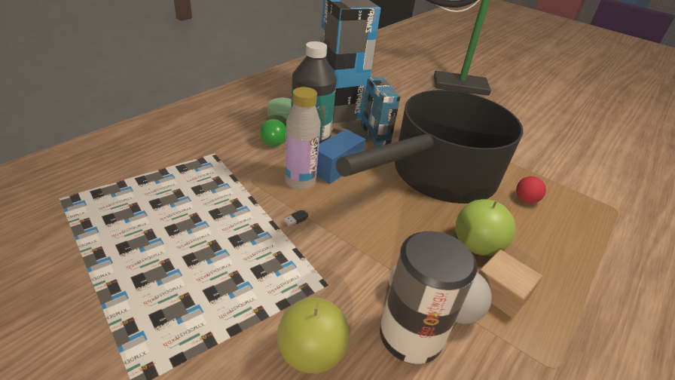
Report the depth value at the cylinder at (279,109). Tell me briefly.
The camera is 735 millimetres from the cylinder at (279,109).

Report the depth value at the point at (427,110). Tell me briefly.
The camera is 701 millimetres from the point at (427,110).

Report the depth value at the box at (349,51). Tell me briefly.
The camera is 687 millimetres from the box at (349,51).

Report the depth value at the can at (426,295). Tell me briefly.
The camera is 354 millimetres from the can at (426,295).

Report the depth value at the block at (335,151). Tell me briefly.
The camera is 613 millimetres from the block at (335,151).

